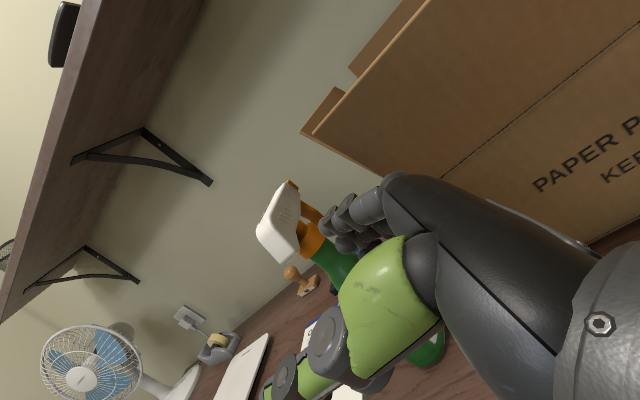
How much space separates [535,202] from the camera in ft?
0.81

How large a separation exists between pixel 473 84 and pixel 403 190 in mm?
121

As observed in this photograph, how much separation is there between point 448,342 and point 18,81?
964 millimetres

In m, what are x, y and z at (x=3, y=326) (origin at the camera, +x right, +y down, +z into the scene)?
(-1.116, 0.446, 1.065)

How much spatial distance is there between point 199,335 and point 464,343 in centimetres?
113.9

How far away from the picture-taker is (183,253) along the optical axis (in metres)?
0.84

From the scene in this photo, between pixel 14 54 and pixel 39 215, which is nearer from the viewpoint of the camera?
pixel 39 215

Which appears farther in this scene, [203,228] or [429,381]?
[203,228]

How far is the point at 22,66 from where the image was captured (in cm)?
64.8

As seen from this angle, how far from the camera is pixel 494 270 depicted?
0.212 ft

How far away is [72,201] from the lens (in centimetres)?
62.9

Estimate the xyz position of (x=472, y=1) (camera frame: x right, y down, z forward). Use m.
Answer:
(0.077, -0.101, 0.153)

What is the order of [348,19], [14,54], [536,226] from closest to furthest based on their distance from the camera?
[536,226]
[348,19]
[14,54]

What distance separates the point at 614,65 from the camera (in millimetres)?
194

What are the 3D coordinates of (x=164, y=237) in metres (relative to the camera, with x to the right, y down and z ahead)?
(-0.425, 0.103, 0.826)

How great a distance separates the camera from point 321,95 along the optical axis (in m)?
0.57

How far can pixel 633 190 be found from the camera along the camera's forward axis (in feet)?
0.75

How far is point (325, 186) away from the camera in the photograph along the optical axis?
66.5 centimetres

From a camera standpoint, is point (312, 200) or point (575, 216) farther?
point (312, 200)

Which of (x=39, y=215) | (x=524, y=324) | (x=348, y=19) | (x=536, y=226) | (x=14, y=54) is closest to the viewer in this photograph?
(x=524, y=324)

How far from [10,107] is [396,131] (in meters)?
0.94

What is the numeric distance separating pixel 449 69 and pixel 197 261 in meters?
0.83

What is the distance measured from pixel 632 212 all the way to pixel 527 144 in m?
0.10
